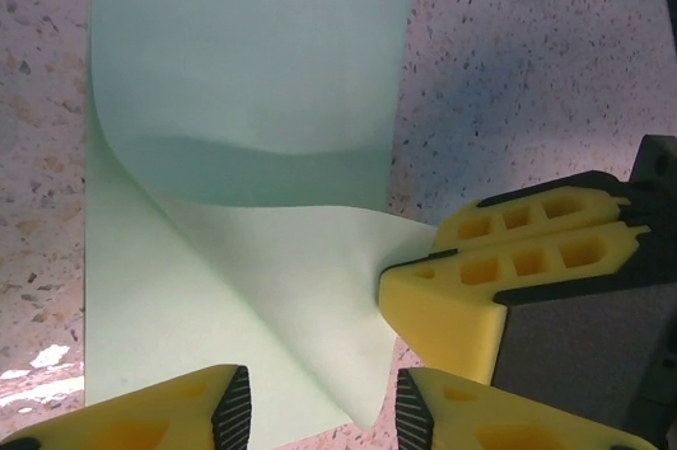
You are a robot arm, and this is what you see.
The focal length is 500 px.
Query: I need to point straight at the pale mint-green paper sheet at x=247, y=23. How much left/right, how much up/down? [m]
Result: I'd say 0.021 metres to the left and 0.057 metres up.
Query: How deep is the pale mint-green paper sheet relative to the fingertips, in the gripper's pointing direction? [m]
Result: 0.073 metres ahead.
